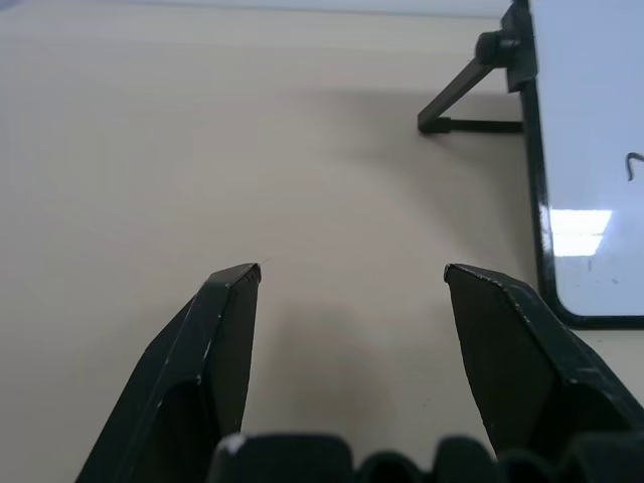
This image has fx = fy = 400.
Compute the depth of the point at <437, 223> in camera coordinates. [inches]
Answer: about 6.6 inches
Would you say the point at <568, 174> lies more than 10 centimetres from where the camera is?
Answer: yes
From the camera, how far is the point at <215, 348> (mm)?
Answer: about 65 millimetres
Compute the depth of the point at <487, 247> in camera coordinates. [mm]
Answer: about 163 millimetres
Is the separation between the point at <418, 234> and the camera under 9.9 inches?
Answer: yes
